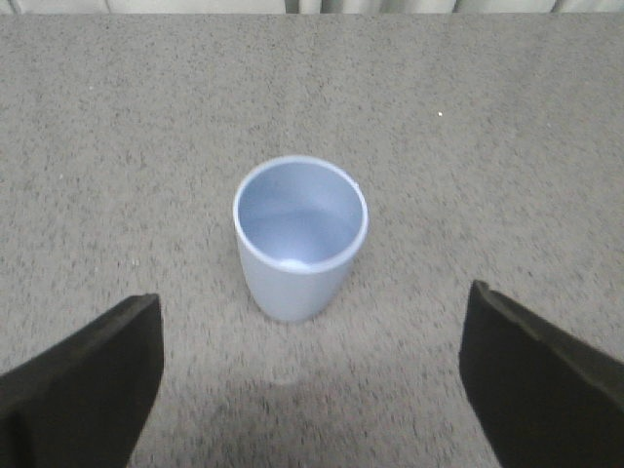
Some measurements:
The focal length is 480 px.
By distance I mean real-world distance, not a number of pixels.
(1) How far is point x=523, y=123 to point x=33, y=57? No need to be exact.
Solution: 50 centimetres
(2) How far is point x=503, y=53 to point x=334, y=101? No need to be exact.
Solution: 23 centimetres
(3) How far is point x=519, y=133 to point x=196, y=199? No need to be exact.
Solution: 33 centimetres
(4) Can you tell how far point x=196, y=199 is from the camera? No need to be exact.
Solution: 40 centimetres
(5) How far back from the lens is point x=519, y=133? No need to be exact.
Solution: 49 centimetres
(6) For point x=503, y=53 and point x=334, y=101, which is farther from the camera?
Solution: point x=503, y=53
